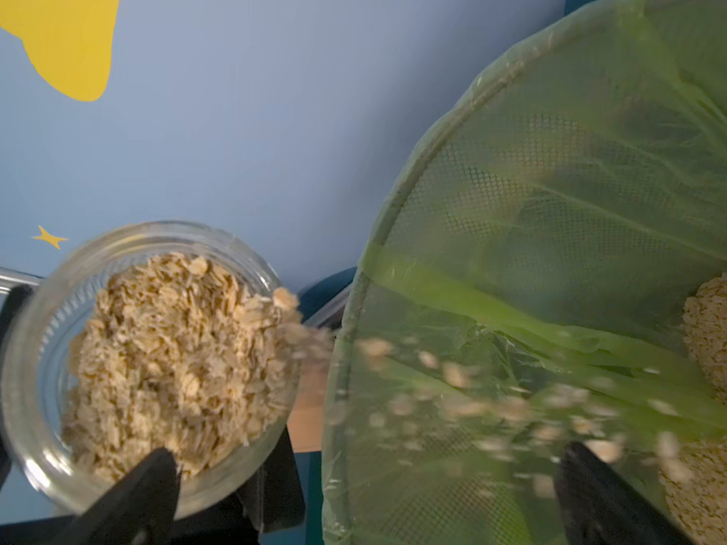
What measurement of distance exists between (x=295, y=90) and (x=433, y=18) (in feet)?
0.494

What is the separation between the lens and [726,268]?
0.293 meters

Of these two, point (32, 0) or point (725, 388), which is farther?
point (32, 0)

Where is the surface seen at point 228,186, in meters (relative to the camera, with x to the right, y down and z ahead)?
(-0.179, -0.108, 0.516)

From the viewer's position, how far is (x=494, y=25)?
35.1cm

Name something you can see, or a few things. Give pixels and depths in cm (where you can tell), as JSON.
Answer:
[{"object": "bin", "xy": [409, 201], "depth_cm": 23.8}, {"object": "jar", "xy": [33, 354]}]

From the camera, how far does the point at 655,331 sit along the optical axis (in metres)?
0.313

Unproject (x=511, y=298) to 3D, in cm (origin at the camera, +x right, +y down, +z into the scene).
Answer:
(10.2, 1.6, 27.7)

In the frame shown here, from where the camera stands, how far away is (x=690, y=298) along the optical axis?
31.6 centimetres

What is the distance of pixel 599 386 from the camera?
0.921 feet

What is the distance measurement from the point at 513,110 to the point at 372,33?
21.9 centimetres

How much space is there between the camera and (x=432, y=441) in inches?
9.67

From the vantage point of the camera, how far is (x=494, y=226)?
250 millimetres

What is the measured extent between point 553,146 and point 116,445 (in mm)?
226

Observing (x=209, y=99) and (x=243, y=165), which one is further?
(x=243, y=165)

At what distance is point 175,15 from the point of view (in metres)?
0.339

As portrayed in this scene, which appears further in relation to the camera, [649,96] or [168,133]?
[168,133]

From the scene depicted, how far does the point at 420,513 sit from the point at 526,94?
206 mm
